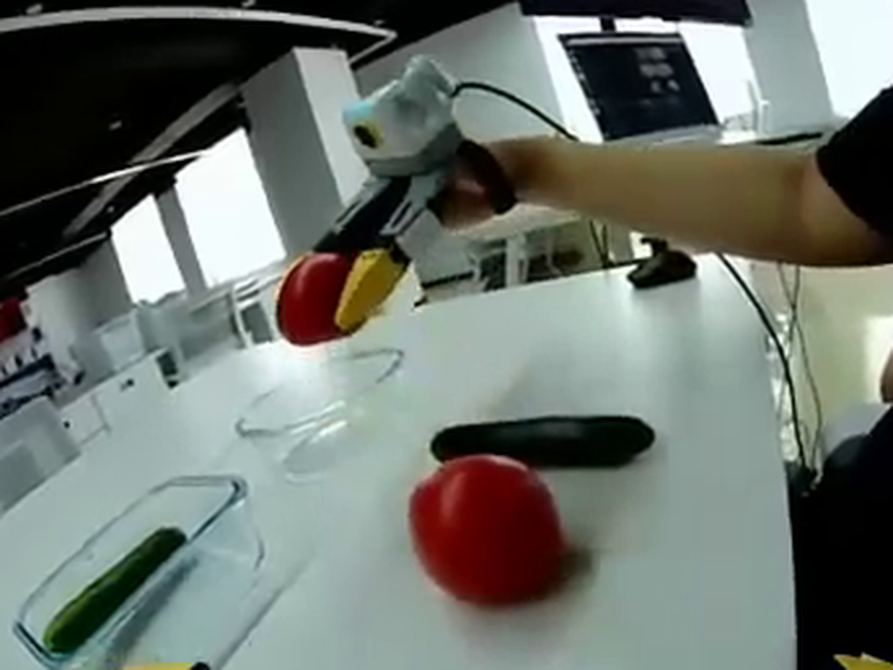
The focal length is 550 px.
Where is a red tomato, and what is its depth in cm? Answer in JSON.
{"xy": [487, 536], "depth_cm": 23.4}
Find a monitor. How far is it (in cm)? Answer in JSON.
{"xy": [643, 84], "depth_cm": 87.4}
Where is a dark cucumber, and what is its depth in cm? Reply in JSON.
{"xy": [102, 598], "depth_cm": 27.4}
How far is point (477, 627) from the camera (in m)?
0.247
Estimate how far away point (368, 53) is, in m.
4.401
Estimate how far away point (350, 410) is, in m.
0.408
